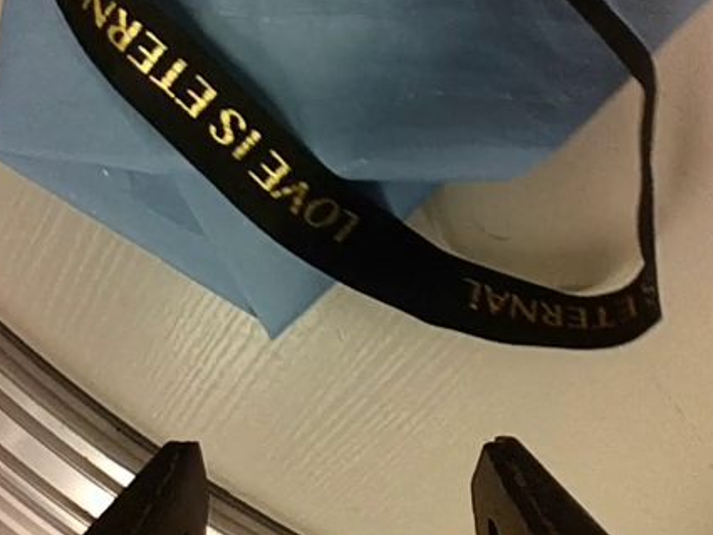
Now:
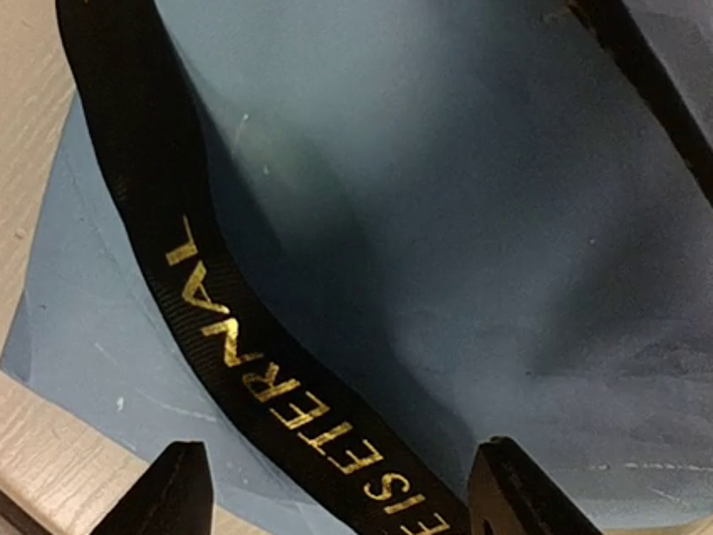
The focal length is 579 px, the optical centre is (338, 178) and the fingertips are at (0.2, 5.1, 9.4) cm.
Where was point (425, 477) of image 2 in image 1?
[258, 113]
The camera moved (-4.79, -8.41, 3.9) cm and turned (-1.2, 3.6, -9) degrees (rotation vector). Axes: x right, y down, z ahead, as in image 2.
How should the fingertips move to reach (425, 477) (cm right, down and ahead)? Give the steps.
In image 1: (258, 113)
Lens distortion: too large to triangulate
Depth by eye: about 10.3 cm
Right of the camera: about 1.7 cm
Down from the camera: about 5.9 cm
Offset = (right, down, depth) - fingertips = (1.7, 5.9, 10.3) - (0.2, 5.1, 9.4) = (1.5, 0.8, 0.9) cm
If I closed now, would that point be between the fingertips? maybe
